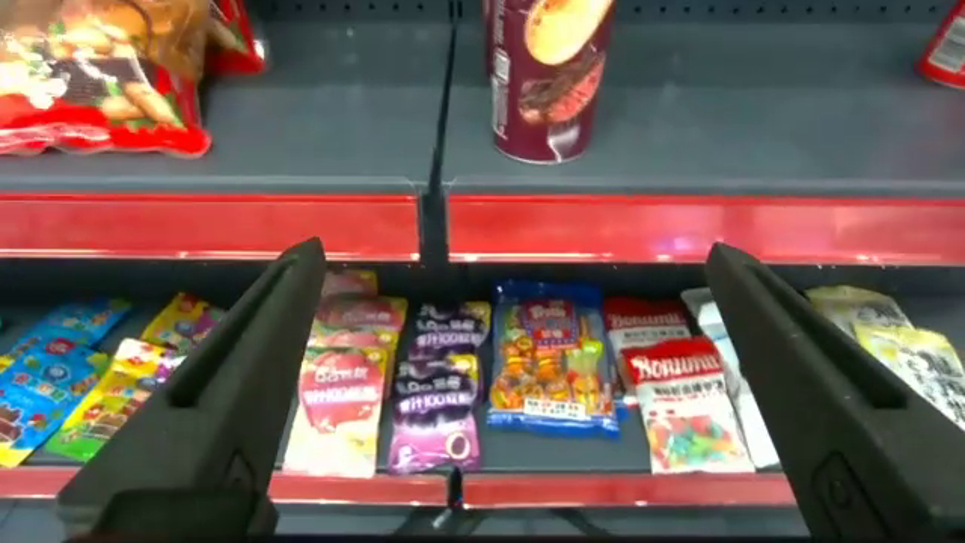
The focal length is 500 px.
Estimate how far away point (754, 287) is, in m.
0.106
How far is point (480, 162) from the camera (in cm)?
30.4
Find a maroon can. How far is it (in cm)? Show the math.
Location: (545, 76)
Opposite edges: (490, 82), (600, 82)
Apparent size = 600 − 490 = 110 px
Physical size ≈ 6.3 cm
Distance from the camera = focal length × physical size ÷ apparent size = 500 × 6.3 ÷ 110 = 28.6 cm
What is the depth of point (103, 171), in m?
0.302
